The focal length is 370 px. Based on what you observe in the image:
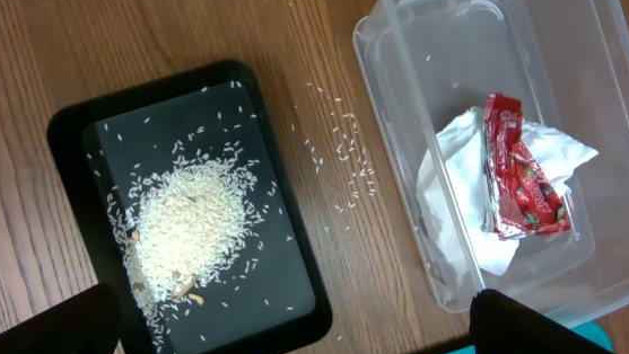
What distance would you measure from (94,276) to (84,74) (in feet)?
0.641

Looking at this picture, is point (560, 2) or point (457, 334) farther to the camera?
point (457, 334)

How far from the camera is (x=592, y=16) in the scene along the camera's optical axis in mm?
324

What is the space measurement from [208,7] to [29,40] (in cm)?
17.0

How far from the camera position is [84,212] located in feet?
1.050

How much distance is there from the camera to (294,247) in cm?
37.1

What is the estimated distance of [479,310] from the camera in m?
0.094

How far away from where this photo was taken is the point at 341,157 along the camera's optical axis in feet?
1.241

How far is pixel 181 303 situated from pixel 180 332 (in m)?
0.029

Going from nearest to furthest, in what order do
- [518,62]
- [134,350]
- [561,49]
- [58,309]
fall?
[58,309]
[134,350]
[561,49]
[518,62]

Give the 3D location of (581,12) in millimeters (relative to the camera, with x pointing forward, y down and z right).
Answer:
(332, -146, 236)

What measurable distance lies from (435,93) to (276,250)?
0.231m

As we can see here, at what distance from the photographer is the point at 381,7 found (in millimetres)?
322

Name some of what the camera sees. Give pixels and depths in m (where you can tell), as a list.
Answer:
- crumpled white napkin [468, 179]: 0.355 m
- red wrapper [517, 168]: 0.341 m
- clear tub [389, 72]
- black tray [83, 117]: 0.324 m

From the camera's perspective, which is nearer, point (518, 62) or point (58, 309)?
point (58, 309)

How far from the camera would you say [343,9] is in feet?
1.230

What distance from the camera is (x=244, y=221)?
1.189ft

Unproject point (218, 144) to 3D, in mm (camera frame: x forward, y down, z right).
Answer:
(356, -31, -94)
